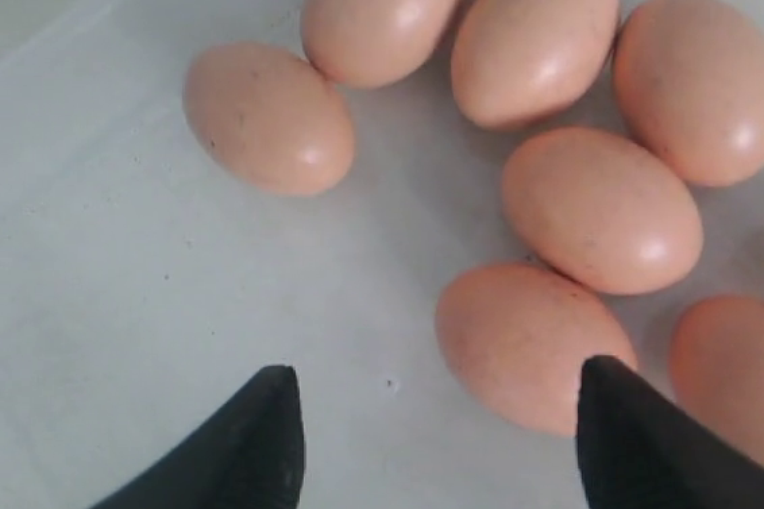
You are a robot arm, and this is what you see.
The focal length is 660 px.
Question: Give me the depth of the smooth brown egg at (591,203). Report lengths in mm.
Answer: around 178 mm

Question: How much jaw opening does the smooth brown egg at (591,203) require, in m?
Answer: around 0.040 m

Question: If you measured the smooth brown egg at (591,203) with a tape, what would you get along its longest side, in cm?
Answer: around 5.7 cm

